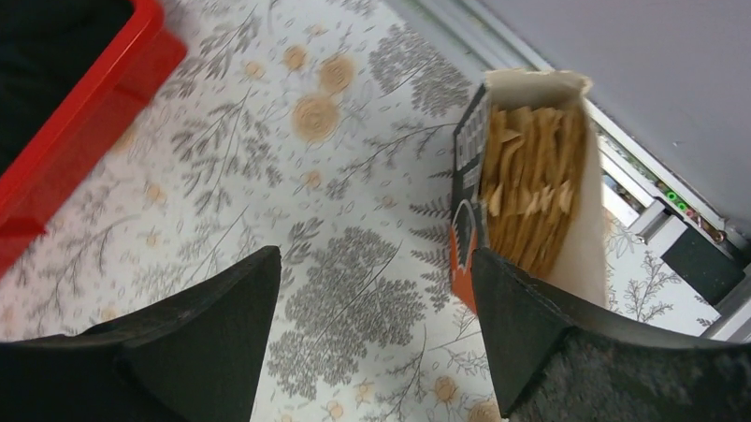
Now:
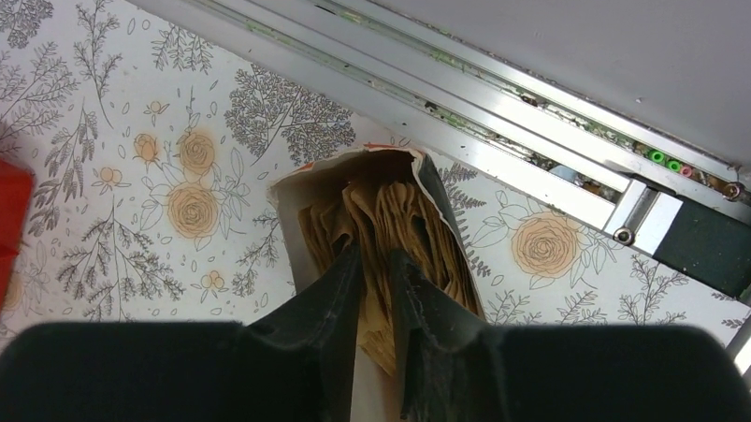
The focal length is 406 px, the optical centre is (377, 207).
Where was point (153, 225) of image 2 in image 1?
[276, 120]
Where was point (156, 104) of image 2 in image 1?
[316, 28]
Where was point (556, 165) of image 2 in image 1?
[605, 173]
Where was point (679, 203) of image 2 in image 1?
[685, 227]
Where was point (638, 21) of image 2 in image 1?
[684, 93]
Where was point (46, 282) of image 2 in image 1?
[159, 139]
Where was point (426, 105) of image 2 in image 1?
hidden
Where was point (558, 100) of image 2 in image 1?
[612, 132]
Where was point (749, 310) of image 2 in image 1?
[718, 315]
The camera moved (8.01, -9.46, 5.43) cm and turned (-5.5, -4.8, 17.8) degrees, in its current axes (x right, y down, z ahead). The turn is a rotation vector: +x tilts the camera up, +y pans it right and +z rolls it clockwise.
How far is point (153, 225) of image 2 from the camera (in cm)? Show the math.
Match in image 1: (276, 120)
Lens distortion: small
Corrected for the turn = (276, 120) rotated by (5.5, 4.8, -17.8) degrees = (282, 111)
Parallax in x = 282 − 153 = 129 px
Pixels from centre = 282 − 377 = -95 px
Depth = (focal length × move right − pixels from centre × move ahead) ÷ parallax = (406 × 8.01 − (-95) × 5.43) ÷ 129 = (3252.06 − (-515.85)) ÷ 129 = 3767.91 ÷ 129 = 29.2 cm
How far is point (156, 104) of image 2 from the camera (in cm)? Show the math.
Match in image 1: (316, 28)
Lens distortion: small
Corrected for the turn = (316, 28) rotated by (5.5, 4.8, -17.8) degrees = (289, 6)
Parallax in x = 289 − 156 = 133 px
Pixels from centre = 289 − 377 = -88 px
Depth = (focal length × move right − pixels from centre × move ahead) ÷ parallax = (406 × 8.01 − (-88) × 5.43) ÷ 133 = (3252.06 − (-477.84)) ÷ 133 = 3729.9 ÷ 133 = 28.0 cm
